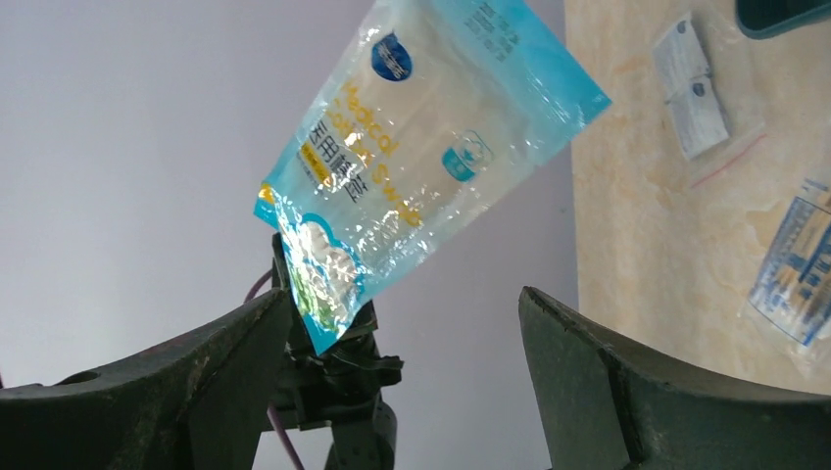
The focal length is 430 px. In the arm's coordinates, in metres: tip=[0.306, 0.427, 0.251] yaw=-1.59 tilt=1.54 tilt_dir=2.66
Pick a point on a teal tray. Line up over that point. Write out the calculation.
Teal tray: pixel (765, 20)
Spot straight below the gripper: right of the picture
Gap right in the picture ~ -0.086 m
Gap up in the picture ~ -0.128 m
Picture right, in the arm's axes = (cos(yaw), sin(yaw)) = (cos(-1.59), sin(-1.59)) = (-0.019, -1.000)
Picture up, in the arm's axes = (-sin(yaw), cos(yaw)) = (1.000, -0.019)
Move = gap right * picture right + gap up * picture up = -0.086 * (-0.019, -1.000) + (-0.128) * (1.000, -0.019) = (-0.126, 0.088) m
New position = tip + move = (0.306, 0.427) + (-0.126, 0.088) = (0.180, 0.515) m
Length of the move = sqrt((-0.126)**2 + 0.088**2) = 0.154 m
Lined up before moving (within 0.02 m)? 0.154 >= 0.02, so no
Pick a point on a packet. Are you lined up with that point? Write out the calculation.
Packet: pixel (457, 97)
Spot straight below the gripper: right of the picture
Gap right in the picture ~ -0.062 m
Gap up in the picture ~ -0.037 m
Picture right, in the arm's axes = (cos(yaw), sin(yaw)) = (cos(-1.59), sin(-1.59)) = (-0.019, -1.000)
Picture up, in the arm's axes = (-sin(yaw), cos(yaw)) = (1.000, -0.019)
Move = gap right * picture right + gap up * picture up = -0.062 * (-0.019, -1.000) + (-0.037) * (1.000, -0.019) = (-0.036, 0.063) m
New position = tip + move = (0.306, 0.427) + (-0.036, 0.063) = (0.270, 0.490) m
Length of the move = sqrt((-0.036)**2 + 0.063**2) = 0.073 m
Lined up (within 0.02 m)? 0.073 >= 0.02, so no
